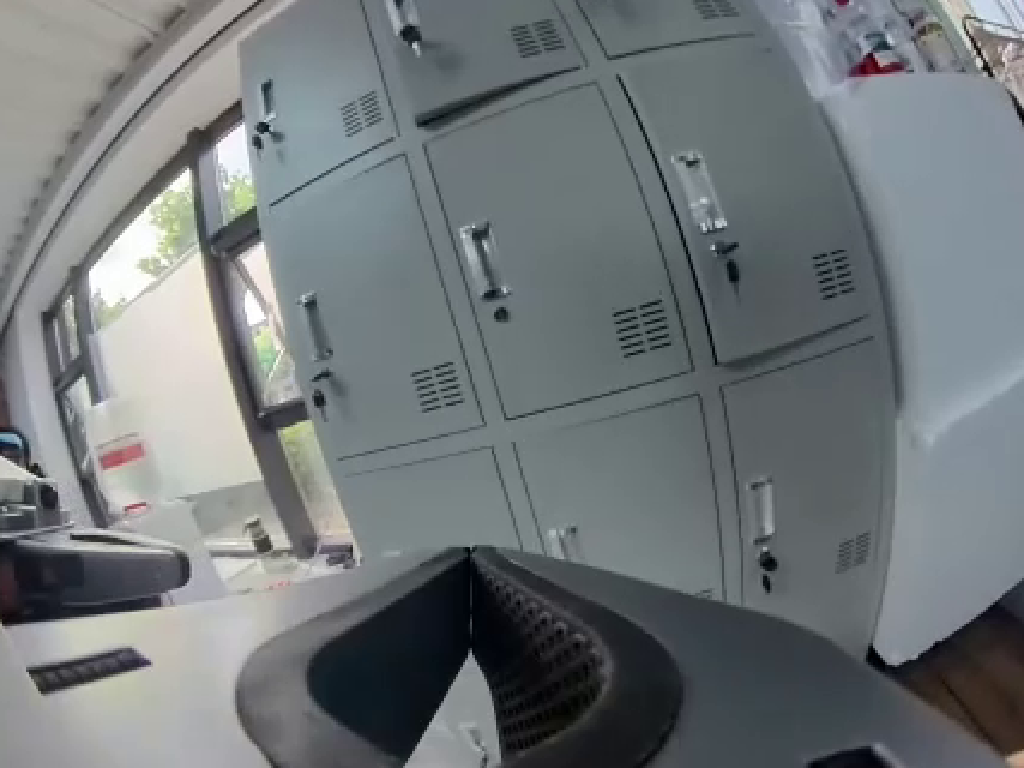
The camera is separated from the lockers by 45.3 cm.
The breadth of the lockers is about 25.3 cm.
